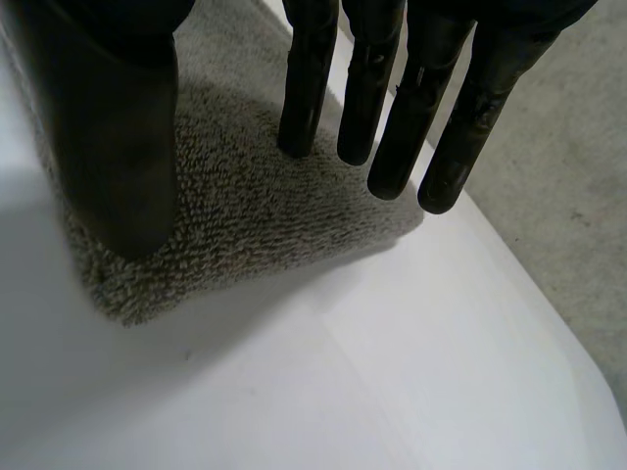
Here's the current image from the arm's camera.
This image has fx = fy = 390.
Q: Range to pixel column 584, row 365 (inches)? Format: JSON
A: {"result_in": 20.4}
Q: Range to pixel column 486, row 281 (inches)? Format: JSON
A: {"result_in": 15.6}
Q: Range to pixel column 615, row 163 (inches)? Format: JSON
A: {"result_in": 21.4}
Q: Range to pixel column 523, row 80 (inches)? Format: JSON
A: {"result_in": 22.6}
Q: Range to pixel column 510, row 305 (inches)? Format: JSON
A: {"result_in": 16.1}
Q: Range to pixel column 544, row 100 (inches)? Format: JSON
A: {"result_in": 22.4}
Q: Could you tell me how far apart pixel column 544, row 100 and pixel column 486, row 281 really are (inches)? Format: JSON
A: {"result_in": 13.6}
